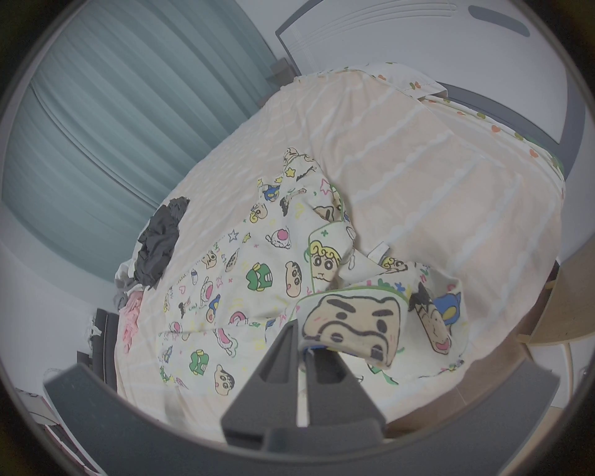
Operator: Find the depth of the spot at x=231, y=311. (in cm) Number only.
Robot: 23.4
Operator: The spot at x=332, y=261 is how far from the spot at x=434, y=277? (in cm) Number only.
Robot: 11.7
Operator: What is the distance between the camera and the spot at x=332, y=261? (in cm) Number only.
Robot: 16.1
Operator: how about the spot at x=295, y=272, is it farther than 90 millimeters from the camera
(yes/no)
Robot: yes
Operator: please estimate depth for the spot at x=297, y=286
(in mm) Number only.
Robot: 212
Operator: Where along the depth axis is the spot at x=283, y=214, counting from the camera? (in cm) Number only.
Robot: 27.1
